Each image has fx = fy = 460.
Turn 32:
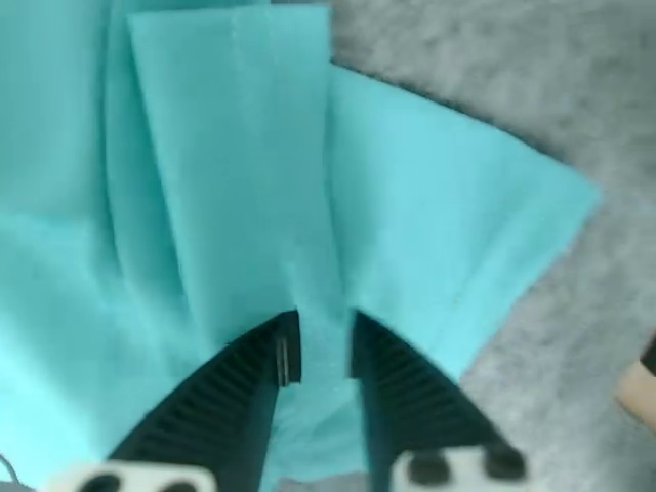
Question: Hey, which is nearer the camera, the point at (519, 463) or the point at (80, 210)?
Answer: point at (519, 463)

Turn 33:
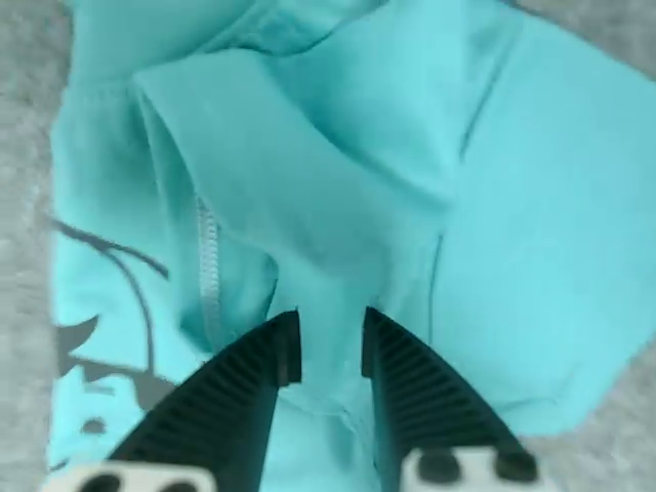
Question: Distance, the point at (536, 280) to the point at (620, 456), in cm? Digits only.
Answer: 8.9

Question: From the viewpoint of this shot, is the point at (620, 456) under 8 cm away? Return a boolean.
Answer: false

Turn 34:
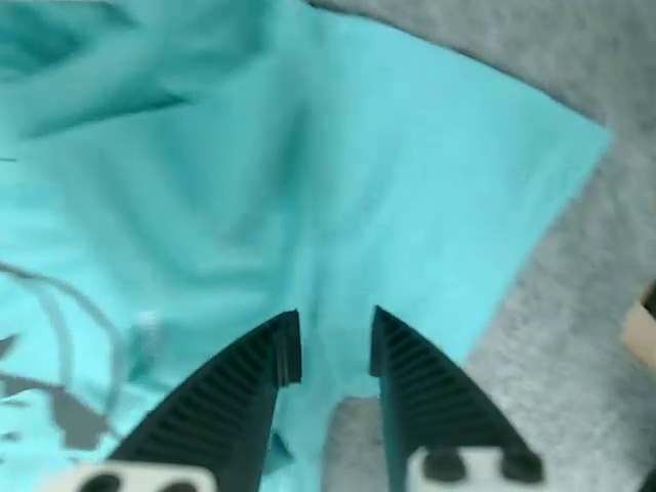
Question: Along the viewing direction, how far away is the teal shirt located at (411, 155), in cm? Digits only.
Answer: 15.7

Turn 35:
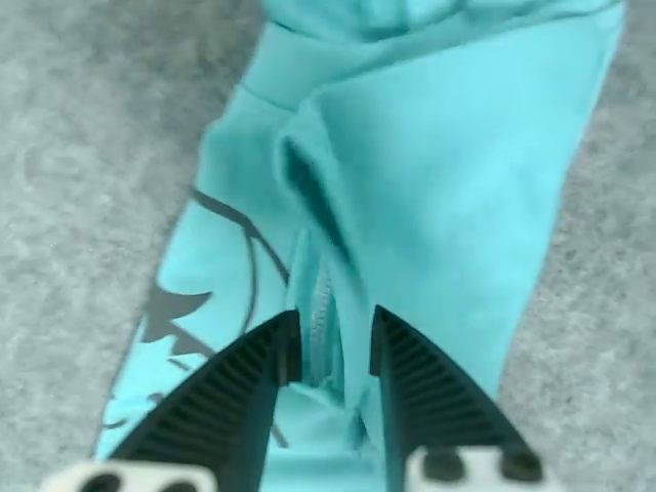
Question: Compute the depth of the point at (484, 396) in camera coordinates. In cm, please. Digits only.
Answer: 9.3

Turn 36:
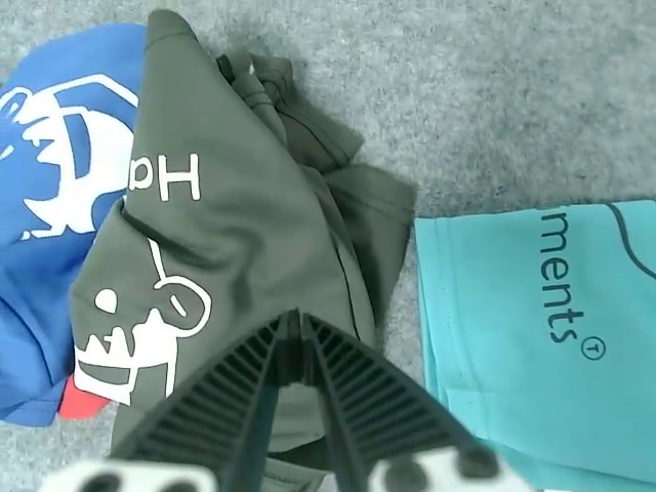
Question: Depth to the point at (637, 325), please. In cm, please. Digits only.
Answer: 23.6

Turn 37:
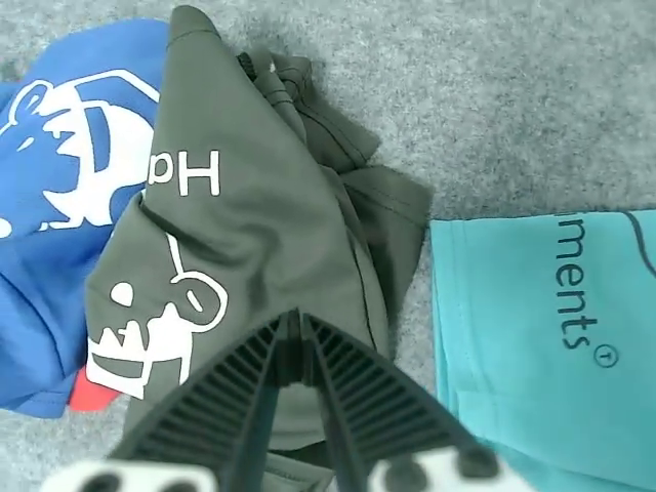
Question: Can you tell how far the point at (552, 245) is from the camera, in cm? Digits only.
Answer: 24.4

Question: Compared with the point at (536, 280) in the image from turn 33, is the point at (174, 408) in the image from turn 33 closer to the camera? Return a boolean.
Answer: true

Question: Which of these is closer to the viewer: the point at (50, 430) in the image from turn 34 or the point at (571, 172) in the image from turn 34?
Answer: point at (571, 172) in the image from turn 34

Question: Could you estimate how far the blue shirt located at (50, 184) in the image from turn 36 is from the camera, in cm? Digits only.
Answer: 20.5

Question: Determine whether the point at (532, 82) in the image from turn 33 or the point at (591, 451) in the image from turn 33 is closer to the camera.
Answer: point at (532, 82) in the image from turn 33

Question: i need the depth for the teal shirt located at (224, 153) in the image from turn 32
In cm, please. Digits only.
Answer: 10.0

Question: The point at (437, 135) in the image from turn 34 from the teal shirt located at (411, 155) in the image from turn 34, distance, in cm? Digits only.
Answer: 1.0

